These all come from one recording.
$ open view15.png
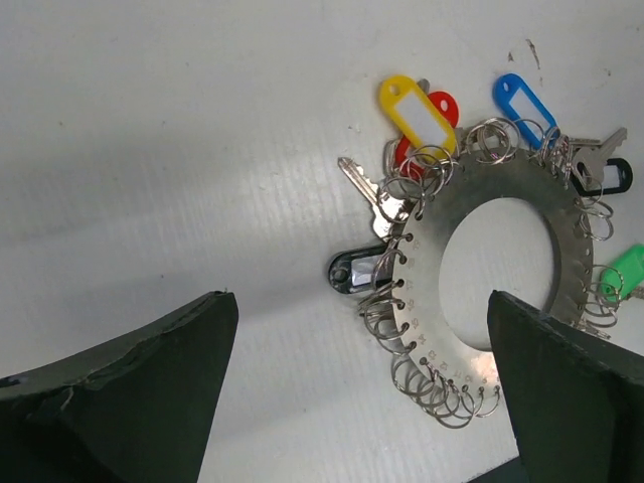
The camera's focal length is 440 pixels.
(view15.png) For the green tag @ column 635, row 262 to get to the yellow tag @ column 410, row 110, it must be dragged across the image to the left.
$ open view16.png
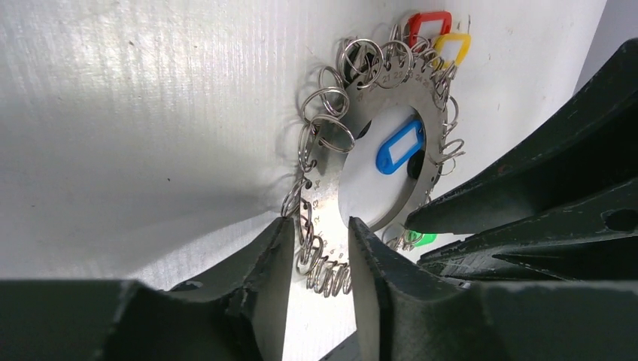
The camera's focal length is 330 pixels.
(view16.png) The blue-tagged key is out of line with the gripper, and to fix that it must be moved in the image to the left.
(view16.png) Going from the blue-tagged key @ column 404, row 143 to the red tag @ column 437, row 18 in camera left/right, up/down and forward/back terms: 1.7 cm to the right, 7.6 cm up and 1.8 cm back.
